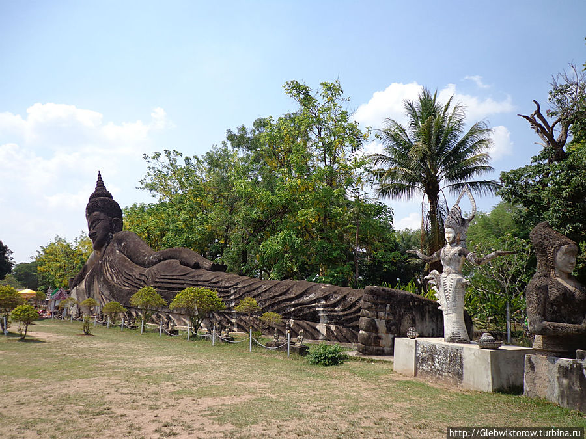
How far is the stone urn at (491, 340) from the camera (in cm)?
606.6
